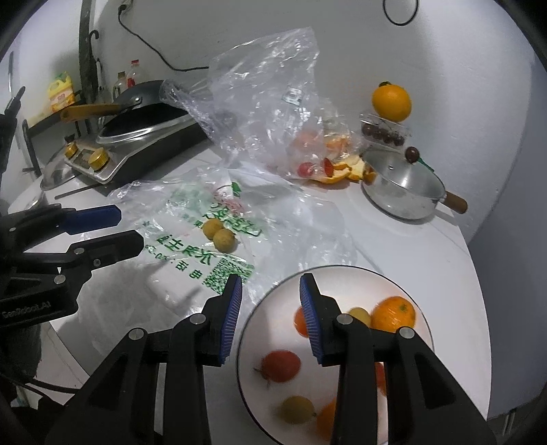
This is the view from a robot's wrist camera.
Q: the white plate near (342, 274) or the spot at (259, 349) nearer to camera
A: the spot at (259, 349)
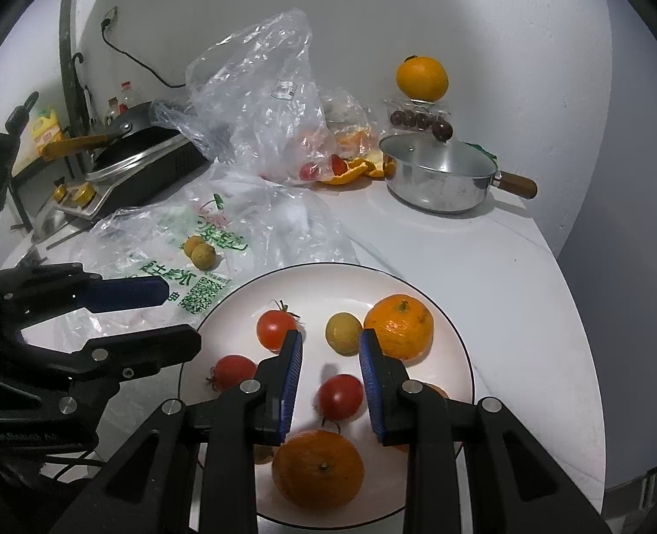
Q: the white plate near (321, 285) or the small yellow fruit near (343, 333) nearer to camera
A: the small yellow fruit
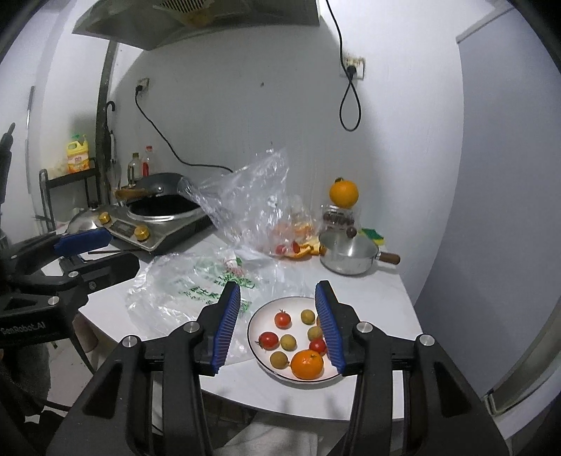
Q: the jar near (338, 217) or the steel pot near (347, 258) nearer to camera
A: the steel pot
